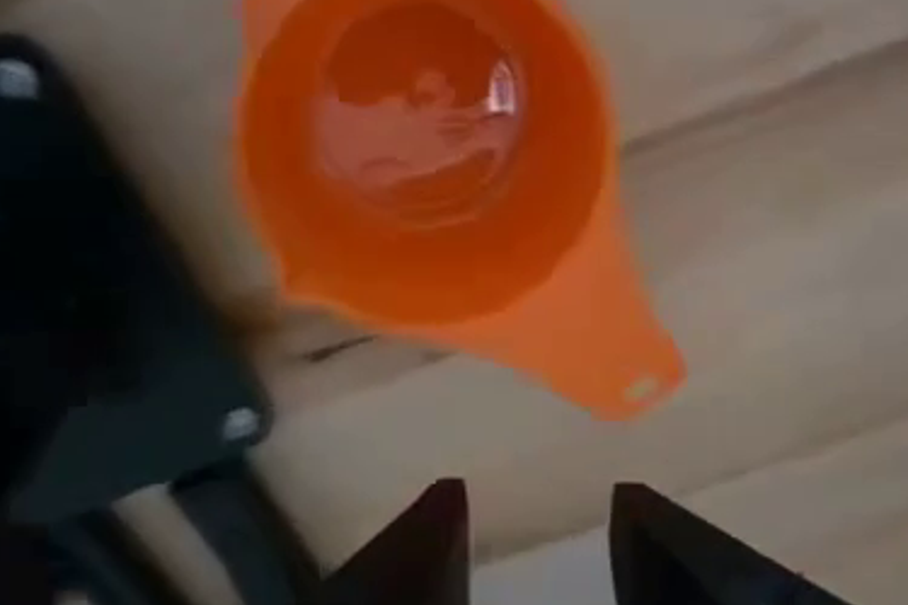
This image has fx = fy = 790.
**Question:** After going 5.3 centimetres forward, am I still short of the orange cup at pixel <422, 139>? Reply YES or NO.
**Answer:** YES

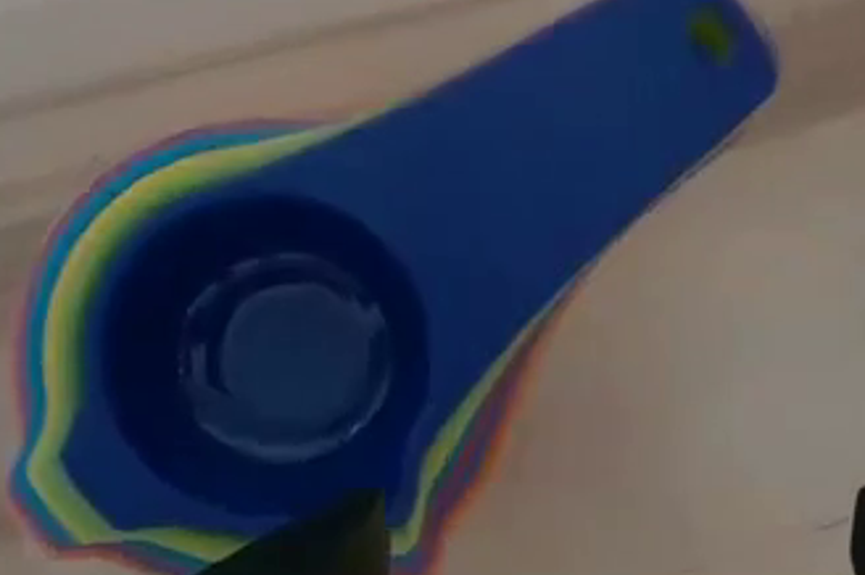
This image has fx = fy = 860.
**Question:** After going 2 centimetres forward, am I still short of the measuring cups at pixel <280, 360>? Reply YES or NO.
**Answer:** YES

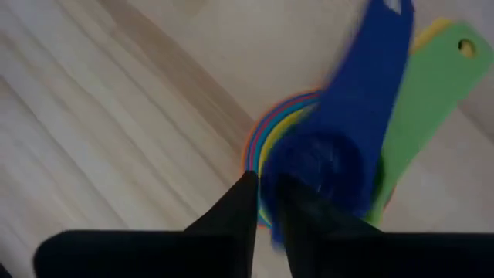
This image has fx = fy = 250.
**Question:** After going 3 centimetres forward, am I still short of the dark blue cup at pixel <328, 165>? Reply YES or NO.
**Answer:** NO

